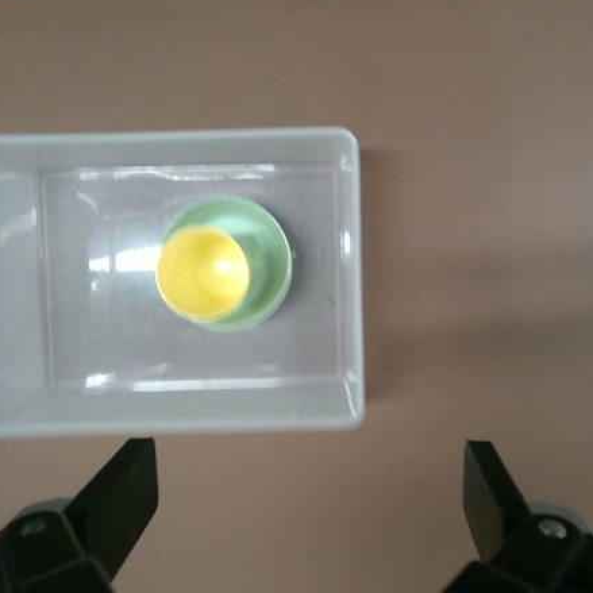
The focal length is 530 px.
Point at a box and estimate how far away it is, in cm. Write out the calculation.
Location: (3, 282)
Edges: (156, 133), (162, 433)
Size in the image = √((162 − 156)² + (433 − 133)²) = 300 px
True size ≈ 24.3 cm
Distance from the camera = focal length × true size / size in the image = 530 × 24.3 / 300 = 42.9 cm
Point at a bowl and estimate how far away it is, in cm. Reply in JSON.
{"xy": [262, 262], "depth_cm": 45.3}
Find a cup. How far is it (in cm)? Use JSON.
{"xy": [201, 274], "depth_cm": 44.5}
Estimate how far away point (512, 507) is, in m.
0.115
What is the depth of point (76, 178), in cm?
50.7
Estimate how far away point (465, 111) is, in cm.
51.5
